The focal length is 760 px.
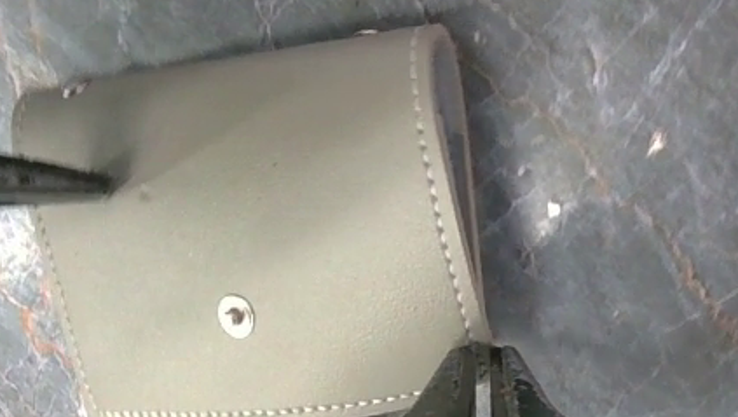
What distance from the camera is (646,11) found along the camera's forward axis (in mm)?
131

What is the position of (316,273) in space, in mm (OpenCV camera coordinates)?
(-10, 13, 151)

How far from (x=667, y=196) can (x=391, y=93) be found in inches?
2.16

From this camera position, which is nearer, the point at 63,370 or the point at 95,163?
the point at 95,163

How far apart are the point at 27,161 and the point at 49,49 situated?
5.6 cm

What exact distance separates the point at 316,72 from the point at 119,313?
73mm

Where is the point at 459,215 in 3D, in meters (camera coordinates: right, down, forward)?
(0.017, 0.001, 0.140)

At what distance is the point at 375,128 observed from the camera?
0.459ft

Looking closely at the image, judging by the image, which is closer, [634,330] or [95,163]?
[634,330]

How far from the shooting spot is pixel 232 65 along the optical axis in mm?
159

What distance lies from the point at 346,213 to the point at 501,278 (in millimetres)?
37

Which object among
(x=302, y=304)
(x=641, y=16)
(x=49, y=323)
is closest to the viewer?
(x=641, y=16)

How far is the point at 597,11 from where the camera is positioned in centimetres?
13.5

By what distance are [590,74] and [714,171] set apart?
2.9 cm

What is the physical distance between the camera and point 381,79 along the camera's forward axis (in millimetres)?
139

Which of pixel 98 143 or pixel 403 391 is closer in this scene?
pixel 403 391

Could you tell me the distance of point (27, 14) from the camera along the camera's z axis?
7.72 inches

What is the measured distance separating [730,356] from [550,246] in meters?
0.04

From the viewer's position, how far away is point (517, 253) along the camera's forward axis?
0.507 feet

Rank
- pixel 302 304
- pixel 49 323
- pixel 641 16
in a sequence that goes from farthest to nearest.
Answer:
pixel 49 323, pixel 302 304, pixel 641 16

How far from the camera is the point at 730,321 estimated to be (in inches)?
5.42

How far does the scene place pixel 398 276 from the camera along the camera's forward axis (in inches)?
5.69

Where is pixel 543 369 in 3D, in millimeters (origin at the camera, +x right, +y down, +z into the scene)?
(38, 35, 159)
